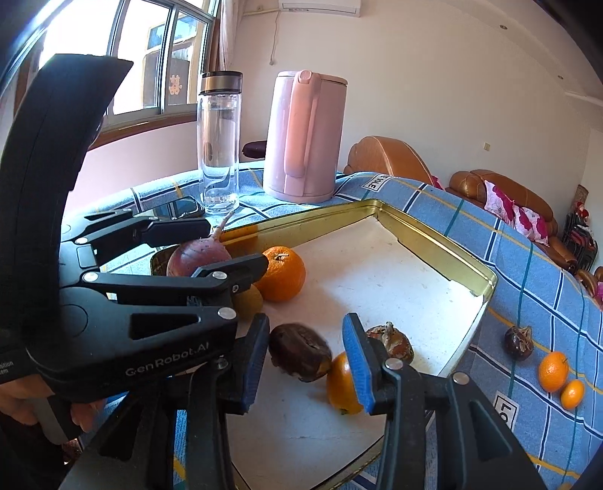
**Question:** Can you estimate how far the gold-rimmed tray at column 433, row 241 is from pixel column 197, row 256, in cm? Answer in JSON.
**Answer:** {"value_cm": 25.2}

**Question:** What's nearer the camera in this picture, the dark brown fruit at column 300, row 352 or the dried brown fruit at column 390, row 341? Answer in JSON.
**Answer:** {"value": "dark brown fruit"}

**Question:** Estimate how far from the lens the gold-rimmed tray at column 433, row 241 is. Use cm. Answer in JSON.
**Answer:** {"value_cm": 24.9}

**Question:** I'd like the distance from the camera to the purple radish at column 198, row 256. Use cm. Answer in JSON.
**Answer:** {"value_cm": 13.2}

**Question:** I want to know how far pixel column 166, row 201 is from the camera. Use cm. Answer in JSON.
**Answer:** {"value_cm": 33.4}

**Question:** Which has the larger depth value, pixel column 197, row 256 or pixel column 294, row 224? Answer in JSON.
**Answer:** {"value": "pixel column 294, row 224"}

